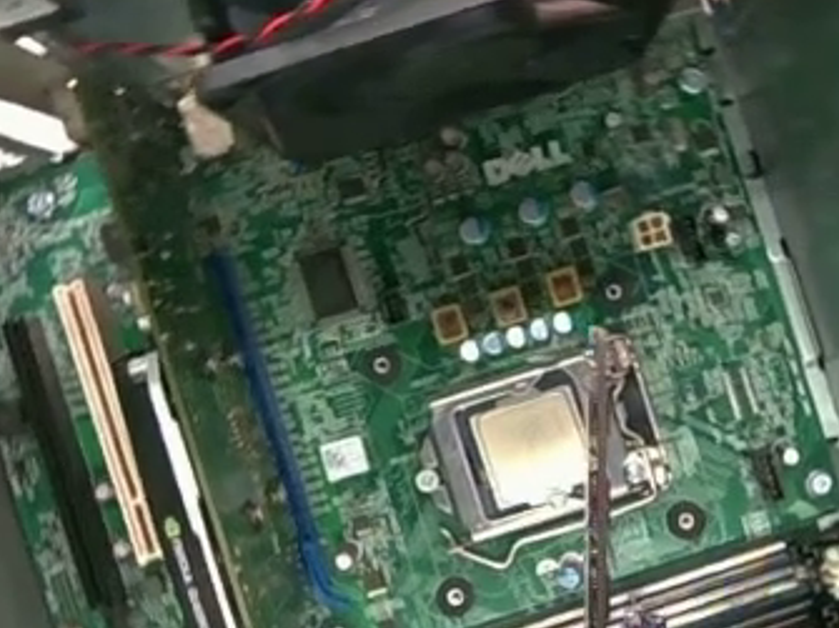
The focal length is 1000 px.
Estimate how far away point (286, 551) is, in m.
0.277
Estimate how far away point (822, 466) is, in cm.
31.3
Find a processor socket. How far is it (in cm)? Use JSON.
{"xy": [507, 434], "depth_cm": 30.3}
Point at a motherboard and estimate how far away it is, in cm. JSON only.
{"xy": [284, 391], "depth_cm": 30.7}
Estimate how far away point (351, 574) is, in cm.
30.7
